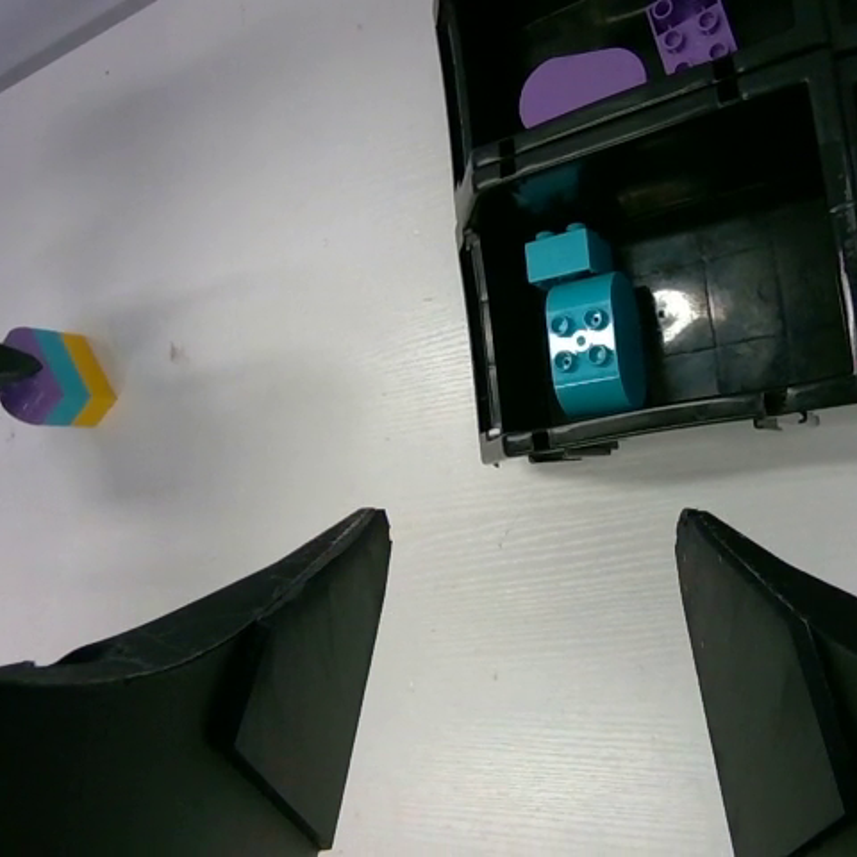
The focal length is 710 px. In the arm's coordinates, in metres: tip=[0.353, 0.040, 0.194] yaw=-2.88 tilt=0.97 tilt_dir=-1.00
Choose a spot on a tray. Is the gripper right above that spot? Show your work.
Tray: at (477, 324)
Spot straight below the gripper: (706, 491)
Gap right in the image ≈ -0.096 m
Gap up in the image ≈ 0.078 m
Image right, in the arm's axes = (cos(yaw), sin(yaw)) = (cos(-2.88), sin(-2.88)) = (-0.966, -0.259)
Image up, in the arm's axes = (-sin(yaw), cos(yaw)) = (0.259, -0.966)
Move = gap right × image right + gap up × image up = -0.096 × (-0.966, -0.259) + 0.078 × (0.259, -0.966) = (0.113, -0.050) m
Target = tip + move = (0.353, 0.040) + (0.113, -0.050) = (0.466, -0.010) m
Length of the move = √(0.113² + (-0.050)²) = 0.124 m
Lined up (within 0.02 m)? 0.124 ≥ 0.02, so no
